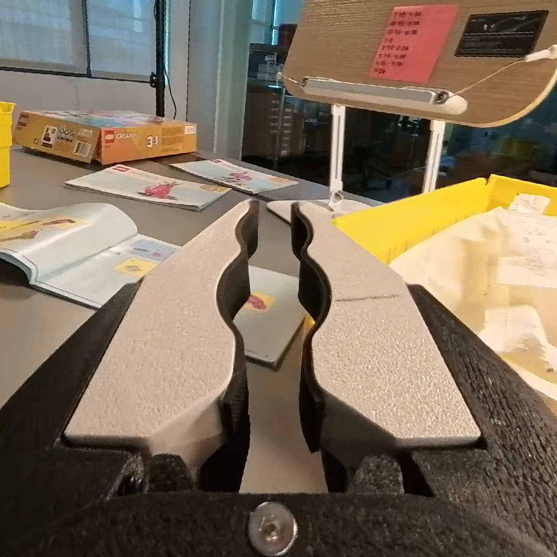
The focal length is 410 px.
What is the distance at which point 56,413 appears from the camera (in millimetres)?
70

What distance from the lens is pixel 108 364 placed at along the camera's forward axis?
7.8 centimetres

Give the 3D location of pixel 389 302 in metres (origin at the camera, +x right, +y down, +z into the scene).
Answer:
(0.024, 0.005, 0.091)

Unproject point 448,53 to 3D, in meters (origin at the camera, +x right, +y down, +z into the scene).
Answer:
(0.166, -0.222, 0.388)

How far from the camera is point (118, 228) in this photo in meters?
0.394

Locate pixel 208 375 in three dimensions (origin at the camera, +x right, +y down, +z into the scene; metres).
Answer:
(-0.013, 0.017, 0.076)

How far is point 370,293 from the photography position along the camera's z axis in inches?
3.67

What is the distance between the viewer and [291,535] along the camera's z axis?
0.054 metres

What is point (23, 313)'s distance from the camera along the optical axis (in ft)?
0.918

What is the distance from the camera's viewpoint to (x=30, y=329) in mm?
266

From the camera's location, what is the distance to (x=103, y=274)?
13.29 inches

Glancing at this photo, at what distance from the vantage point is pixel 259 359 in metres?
0.262
